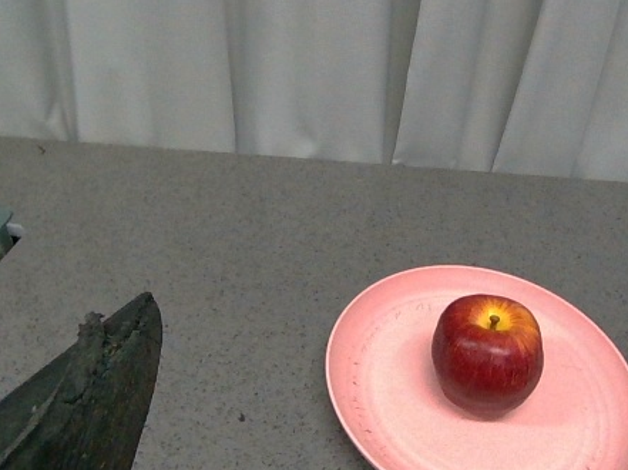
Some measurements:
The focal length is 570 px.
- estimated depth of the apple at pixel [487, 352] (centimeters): 37.2
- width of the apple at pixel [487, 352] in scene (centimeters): 7.4
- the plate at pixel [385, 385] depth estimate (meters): 0.425
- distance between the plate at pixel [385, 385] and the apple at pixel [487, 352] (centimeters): 9.0
